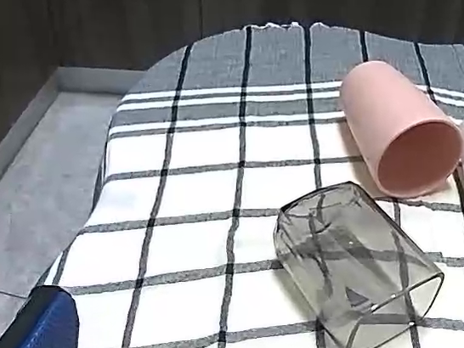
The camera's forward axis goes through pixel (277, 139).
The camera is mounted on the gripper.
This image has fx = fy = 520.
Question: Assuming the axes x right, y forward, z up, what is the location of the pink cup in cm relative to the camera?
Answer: 9.9, 40.0, -1.5

